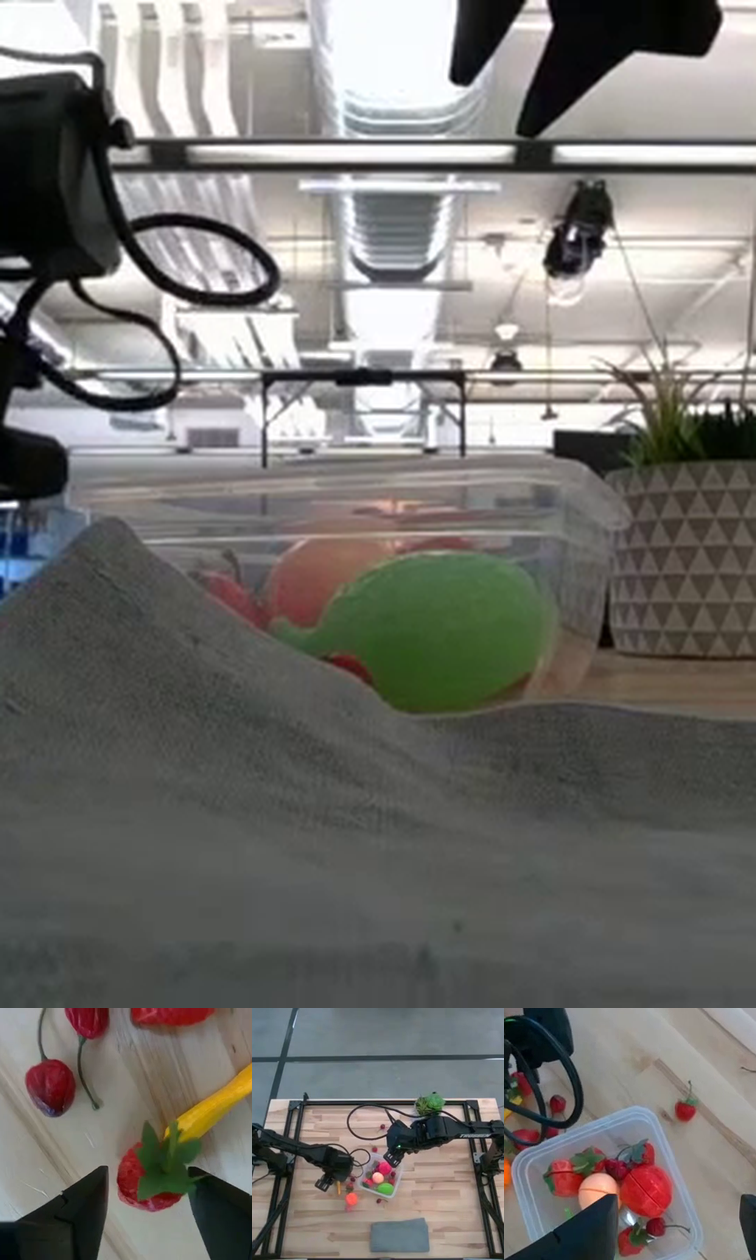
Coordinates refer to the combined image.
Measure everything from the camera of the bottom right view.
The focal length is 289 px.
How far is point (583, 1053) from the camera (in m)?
0.399
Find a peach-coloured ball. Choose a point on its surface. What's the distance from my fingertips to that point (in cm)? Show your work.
Where the fingertips would meet: pixel (687, 1207), depth: about 10.9 cm
Peach-coloured ball: pixel (598, 1189), depth: about 31.3 cm
Forward = object depth - fingertip depth = 31.3 - 10.9 = 20.4 cm
Right of the fingertips: about -7.8 cm
Down from the fingertips: about 1.5 cm
Total distance = sqrt(forward^2 + right^2 + down^2) = sqrt(20.4^2 + (-7.8)^2 + 1.5^2) = 21.9 cm
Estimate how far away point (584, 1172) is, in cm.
33.4
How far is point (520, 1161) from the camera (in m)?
0.309
